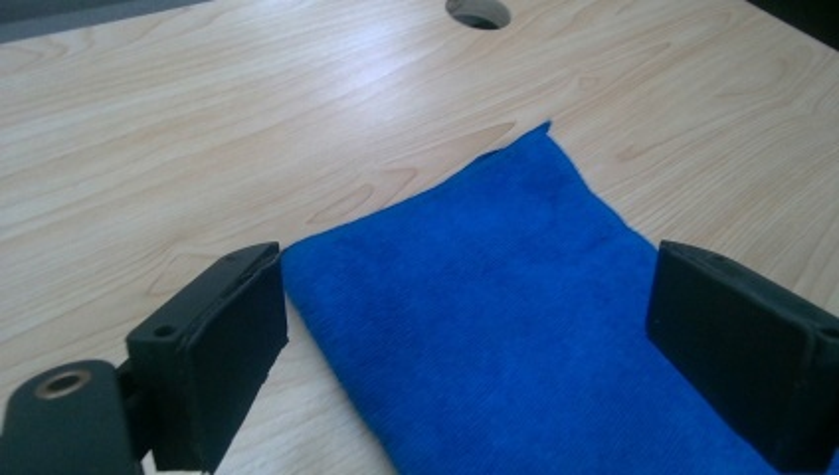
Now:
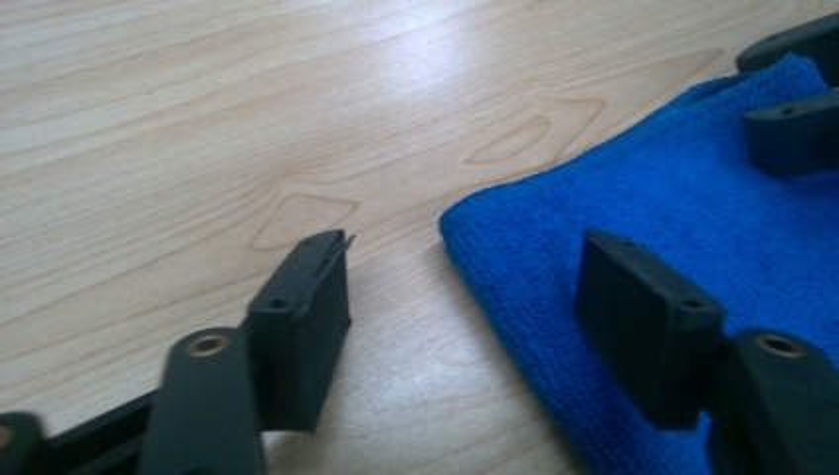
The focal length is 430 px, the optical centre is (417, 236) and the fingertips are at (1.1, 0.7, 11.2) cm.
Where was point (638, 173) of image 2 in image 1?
[425, 220]
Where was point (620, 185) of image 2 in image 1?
[411, 229]
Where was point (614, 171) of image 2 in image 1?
[407, 219]
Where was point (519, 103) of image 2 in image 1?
[353, 175]
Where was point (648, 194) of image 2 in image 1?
[429, 236]
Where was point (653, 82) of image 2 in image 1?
[457, 151]
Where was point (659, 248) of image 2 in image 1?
[429, 275]
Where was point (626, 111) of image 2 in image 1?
[432, 176]
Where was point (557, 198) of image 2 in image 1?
[357, 240]
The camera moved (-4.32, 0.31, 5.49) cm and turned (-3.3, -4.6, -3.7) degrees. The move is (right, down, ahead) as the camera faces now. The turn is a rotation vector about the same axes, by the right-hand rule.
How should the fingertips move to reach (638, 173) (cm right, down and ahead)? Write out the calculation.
Same point in image 1: (425, 220)
Lens distortion: small
Without the rotation = (425, 220) rotated by (3.3, 4.6, 3.7) degrees = (462, 197)
Parallax in x = 462 − 638 = -176 px
Pixels from centre = 462 − 417 = 45 px
Depth = (focal length × move right − pixels from centre × move ahead) ÷ parallax = (430 × (-4.32) − 45 × 5.49) ÷ (-176) = (-1857.6 − 247.05) ÷ (-176) = -2104.65 ÷ (-176) = 12.0 cm
Right of the camera = (x − centre x) × depth ÷ focal length = (638 − 417) × 12.0 ÷ 430 = 6.2 cm
Down from the camera = (y − centre y) × depth ÷ focal length = (173 − 236) × 12.0 ÷ 430 = -1.8 cm
Offset = (right, down, depth) − fingertips = (6.2, -1.8, 12.0) − (1.1, 0.7, 11.2) = (5.1, -2.5, 0.8) cm
Between the fingers? no
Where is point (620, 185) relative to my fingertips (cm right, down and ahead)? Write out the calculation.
Same point in image 1: (411, 229)
Lens distortion: small
Without the rotation = (411, 229) rotated by (3.3, 4.6, 3.7) degrees = (447, 205)
Parallax in x = 447 − 620 = -173 px
Pixels from centre = 447 − 417 = 30 px
Depth = (focal length × move right − pixels from centre × move ahead) ÷ parallax = (430 × (-4.32) − 30 × 5.49) ÷ (-173) = (-1857.6 − 164.7) ÷ (-173) = -2022.3 ÷ (-173) = 11.7 cm
Right of the camera = (x − centre x) × depth ÷ focal length = (620 − 417) × 11.7 ÷ 430 = 5.5 cm
Down from the camera = (y − centre y) × depth ÷ focal length = (185 − 236) × 11.7 ÷ 430 = -1.4 cm
Offset = (right, down, depth) − fingertips = (5.5, -1.4, 11.7) − (1.1, 0.7, 11.2) = (4.4, -2.1, 0.5) cm
Between the fingers? no
